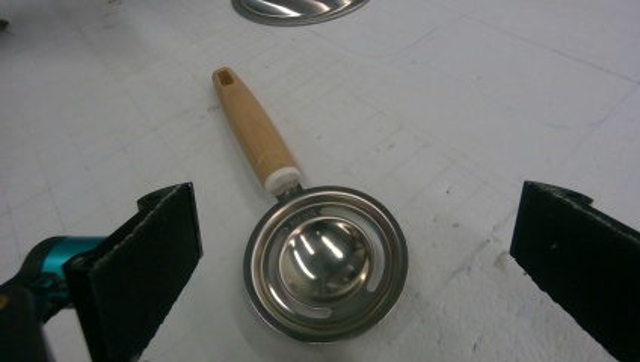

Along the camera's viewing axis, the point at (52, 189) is 20.3 cm out.
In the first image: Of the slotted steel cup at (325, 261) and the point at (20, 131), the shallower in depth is the slotted steel cup at (325, 261).
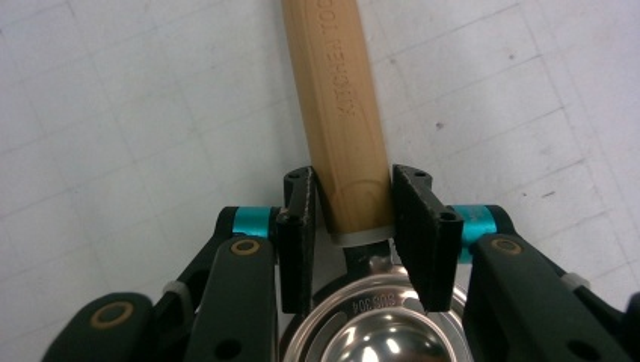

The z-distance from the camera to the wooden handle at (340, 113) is 8.4 cm.
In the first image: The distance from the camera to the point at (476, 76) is 22.5 cm.
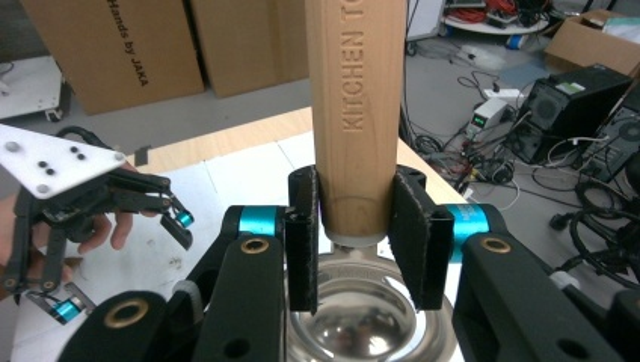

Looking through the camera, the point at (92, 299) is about 37.7 cm away.
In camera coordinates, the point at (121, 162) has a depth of 25.3 cm.
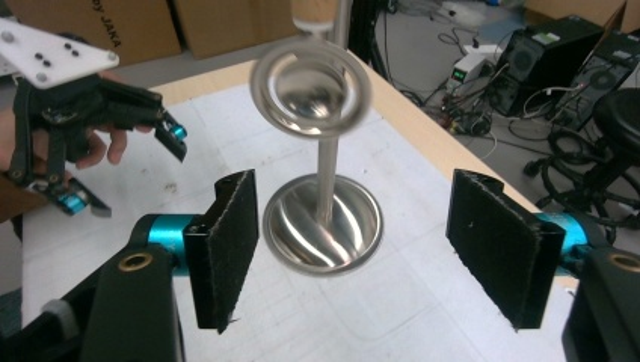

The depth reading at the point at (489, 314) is 33.4 cm.
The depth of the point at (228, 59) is 184.7 cm.
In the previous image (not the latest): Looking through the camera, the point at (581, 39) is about 207.7 cm away.
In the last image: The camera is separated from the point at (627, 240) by 115.4 cm.
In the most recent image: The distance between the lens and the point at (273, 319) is 32.8 cm.
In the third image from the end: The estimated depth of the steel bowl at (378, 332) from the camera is 9.3 cm.
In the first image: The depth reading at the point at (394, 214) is 16.9 cm.
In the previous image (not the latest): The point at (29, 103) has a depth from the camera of 165.0 cm.
